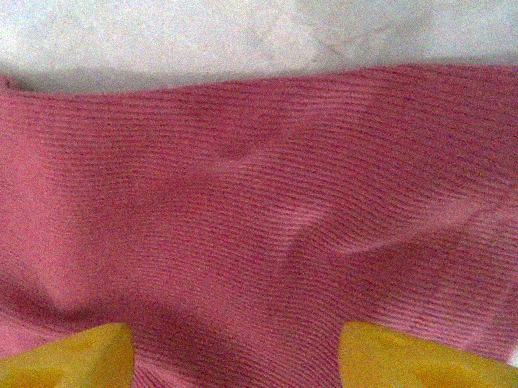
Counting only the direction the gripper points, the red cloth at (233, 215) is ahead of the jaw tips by 2.7cm.
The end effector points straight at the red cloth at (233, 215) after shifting 0.0cm to the left and 2.0cm up.
